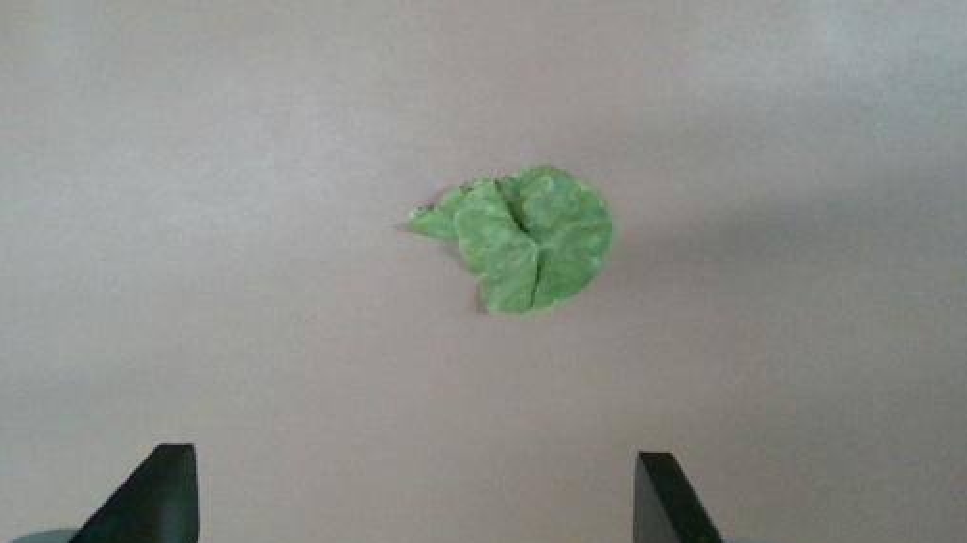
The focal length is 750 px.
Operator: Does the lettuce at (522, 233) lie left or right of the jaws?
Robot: It's right for the lettuce at (522, 233).
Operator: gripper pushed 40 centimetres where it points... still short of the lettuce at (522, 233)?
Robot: no
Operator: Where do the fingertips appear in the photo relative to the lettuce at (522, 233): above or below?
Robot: In the photo, the fingertips are below the lettuce at (522, 233).
